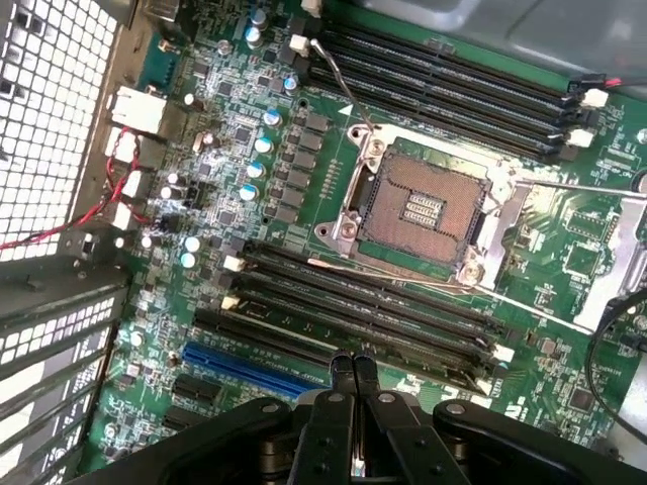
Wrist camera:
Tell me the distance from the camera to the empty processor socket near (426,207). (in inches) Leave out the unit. 8.5
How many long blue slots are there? One
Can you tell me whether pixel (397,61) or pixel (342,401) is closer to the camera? pixel (342,401)
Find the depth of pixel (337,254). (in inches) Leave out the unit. 8.6
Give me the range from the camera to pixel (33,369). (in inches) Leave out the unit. 6.6
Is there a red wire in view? Yes, on the left
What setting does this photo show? Inside an open computer case
